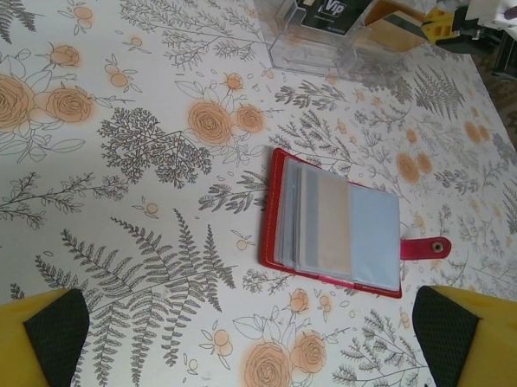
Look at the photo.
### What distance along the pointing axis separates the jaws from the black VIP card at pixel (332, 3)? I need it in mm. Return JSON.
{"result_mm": 318}

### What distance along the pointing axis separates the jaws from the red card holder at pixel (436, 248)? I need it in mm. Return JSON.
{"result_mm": 196}

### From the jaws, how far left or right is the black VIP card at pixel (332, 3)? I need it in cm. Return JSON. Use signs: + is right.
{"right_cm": 8.9}

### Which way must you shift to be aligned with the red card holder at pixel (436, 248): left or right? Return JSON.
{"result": "right"}

